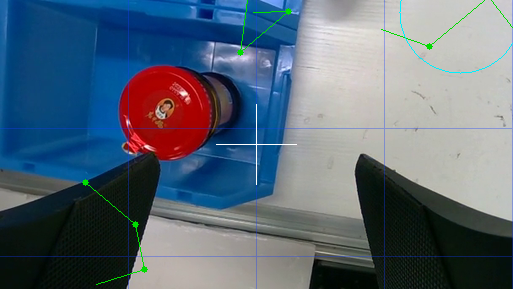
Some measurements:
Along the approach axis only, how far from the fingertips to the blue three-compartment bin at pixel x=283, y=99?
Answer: 129mm.
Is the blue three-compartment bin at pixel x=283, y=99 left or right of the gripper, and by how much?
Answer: 17mm to the right.
